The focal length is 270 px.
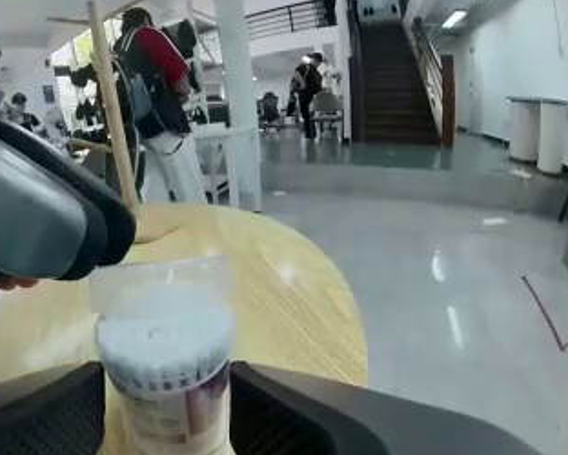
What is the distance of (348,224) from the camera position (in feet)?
7.62

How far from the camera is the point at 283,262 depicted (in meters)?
0.30

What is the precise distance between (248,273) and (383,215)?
7.768 ft

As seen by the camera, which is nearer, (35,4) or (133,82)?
(133,82)

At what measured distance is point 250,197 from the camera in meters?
2.61

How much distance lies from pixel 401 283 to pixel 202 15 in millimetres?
2747

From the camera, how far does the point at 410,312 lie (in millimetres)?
1386

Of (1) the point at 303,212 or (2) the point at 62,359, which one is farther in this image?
(1) the point at 303,212

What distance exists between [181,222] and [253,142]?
6.993 ft

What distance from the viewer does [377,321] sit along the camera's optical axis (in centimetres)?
133.1

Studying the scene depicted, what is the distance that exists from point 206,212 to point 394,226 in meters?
2.08

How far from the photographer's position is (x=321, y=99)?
12.752 feet

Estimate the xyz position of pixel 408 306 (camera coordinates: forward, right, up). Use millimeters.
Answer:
(1420, 639, -384)

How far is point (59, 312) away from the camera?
204mm

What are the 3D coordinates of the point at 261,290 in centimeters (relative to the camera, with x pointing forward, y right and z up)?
(25.3, -1.9, -5.7)

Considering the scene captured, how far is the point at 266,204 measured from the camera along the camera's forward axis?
9.165 feet

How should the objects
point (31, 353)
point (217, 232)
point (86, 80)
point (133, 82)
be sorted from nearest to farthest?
point (31, 353)
point (217, 232)
point (133, 82)
point (86, 80)
